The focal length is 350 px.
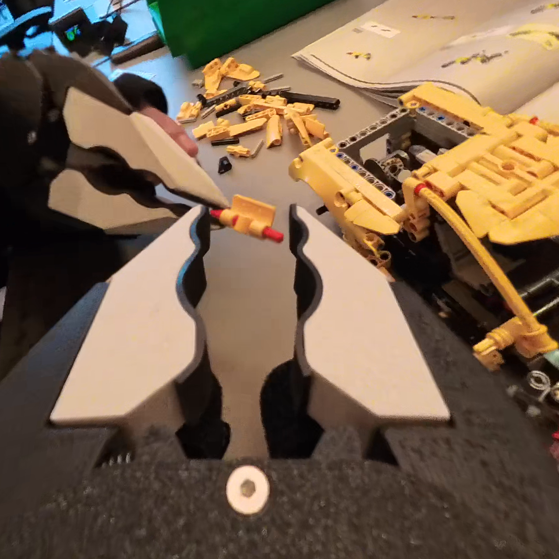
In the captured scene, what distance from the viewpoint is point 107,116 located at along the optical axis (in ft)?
0.52

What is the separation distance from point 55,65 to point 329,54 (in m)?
0.31

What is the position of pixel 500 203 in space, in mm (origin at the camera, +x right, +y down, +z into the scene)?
(90, -32, 150)

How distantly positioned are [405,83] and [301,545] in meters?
0.32

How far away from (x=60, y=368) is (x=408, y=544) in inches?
2.59

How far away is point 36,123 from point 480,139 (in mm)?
224

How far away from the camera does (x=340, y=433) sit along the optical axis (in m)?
0.06

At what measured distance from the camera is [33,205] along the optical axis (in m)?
0.19

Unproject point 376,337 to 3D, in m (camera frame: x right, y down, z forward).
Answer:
(0.021, 0.012, 0.081)

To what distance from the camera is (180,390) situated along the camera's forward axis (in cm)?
7.0

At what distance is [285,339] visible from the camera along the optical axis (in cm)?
21.6

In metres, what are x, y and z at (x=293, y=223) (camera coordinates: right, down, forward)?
(0.004, -0.021, 0.125)

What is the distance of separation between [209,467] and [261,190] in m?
0.26

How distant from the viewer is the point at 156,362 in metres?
0.07

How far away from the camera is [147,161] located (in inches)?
6.21

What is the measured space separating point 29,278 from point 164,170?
0.20m

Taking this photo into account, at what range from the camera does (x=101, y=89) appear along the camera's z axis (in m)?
0.16

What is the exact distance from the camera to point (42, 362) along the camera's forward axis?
0.232 ft
